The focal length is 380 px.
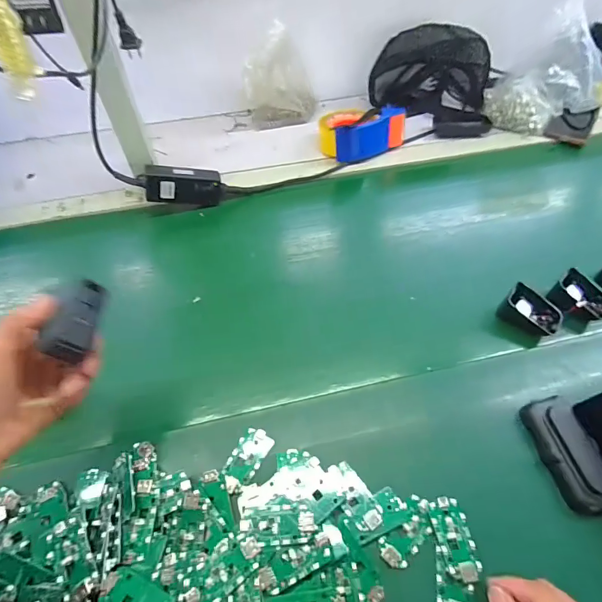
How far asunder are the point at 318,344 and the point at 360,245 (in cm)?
21.4

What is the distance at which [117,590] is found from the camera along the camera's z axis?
0.999ft

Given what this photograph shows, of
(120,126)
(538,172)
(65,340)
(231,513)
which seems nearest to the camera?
(65,340)

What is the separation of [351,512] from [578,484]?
0.216 metres

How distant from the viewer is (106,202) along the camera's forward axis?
652 millimetres

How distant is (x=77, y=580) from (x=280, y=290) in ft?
1.718

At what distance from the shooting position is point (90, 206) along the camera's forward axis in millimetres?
646

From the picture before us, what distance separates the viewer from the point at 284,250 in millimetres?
731

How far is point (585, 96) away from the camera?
663 mm

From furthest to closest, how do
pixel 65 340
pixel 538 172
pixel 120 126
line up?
pixel 538 172, pixel 120 126, pixel 65 340

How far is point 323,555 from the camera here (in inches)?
12.60

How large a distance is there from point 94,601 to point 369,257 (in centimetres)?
60.5

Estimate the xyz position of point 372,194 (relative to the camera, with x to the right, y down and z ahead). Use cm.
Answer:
(13.7, -20.5, 72.8)

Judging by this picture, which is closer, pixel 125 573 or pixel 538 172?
pixel 125 573

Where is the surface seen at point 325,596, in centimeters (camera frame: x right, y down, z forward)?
(2.0, 24.2, 31.1)

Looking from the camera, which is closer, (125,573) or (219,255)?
(125,573)

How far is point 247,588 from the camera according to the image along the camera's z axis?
306 millimetres

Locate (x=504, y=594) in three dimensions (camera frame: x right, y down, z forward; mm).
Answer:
(160, 232, 299)

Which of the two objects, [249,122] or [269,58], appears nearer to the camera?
[269,58]

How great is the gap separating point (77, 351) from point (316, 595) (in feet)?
0.907

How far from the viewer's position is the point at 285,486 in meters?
0.363

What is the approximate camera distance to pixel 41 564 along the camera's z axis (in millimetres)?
317

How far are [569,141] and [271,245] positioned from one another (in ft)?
2.030
